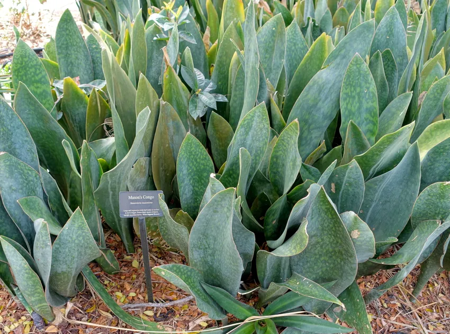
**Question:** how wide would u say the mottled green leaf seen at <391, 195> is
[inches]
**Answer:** around 6.9 inches

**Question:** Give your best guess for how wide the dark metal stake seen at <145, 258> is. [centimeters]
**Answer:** around 1.8 centimeters

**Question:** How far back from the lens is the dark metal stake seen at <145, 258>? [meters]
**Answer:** around 2.099 meters

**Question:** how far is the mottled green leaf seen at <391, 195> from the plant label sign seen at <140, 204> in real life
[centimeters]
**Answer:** around 85.6 centimeters

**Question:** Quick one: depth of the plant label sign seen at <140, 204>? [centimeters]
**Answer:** around 196.4 centimeters

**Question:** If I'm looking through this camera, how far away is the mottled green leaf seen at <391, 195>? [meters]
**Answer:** around 2.103 meters

